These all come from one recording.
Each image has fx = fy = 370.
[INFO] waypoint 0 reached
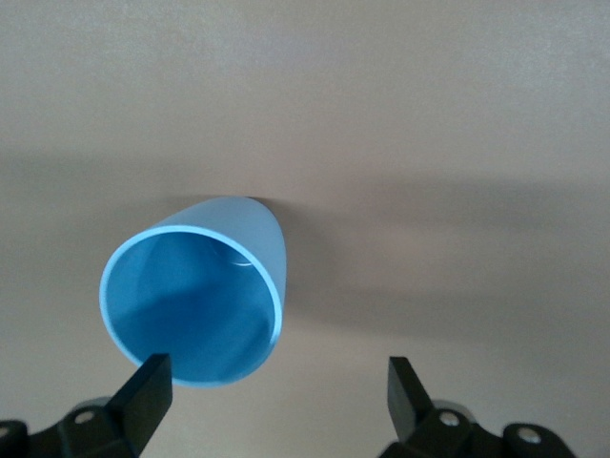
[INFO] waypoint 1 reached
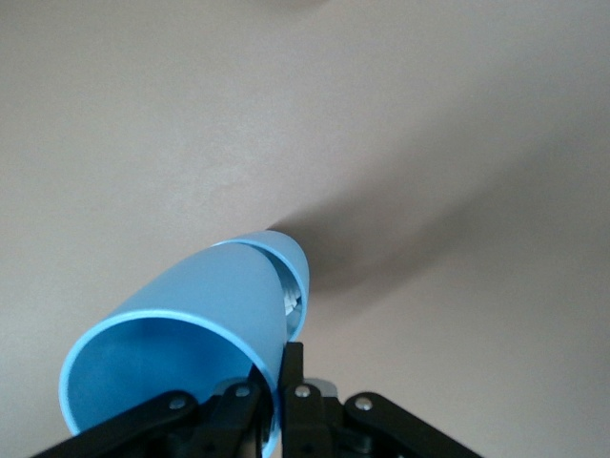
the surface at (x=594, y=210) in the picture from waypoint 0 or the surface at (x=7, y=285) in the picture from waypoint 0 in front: surface at (x=594, y=210) in the picture from waypoint 0
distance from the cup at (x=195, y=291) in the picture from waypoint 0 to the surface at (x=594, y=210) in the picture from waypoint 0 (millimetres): 260
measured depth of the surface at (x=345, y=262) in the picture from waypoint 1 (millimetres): 325
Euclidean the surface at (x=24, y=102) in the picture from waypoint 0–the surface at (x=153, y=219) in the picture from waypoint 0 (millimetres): 106
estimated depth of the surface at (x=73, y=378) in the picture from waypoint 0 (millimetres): 300
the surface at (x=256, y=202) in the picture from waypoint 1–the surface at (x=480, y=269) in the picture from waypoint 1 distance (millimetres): 202
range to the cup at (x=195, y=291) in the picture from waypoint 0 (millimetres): 222
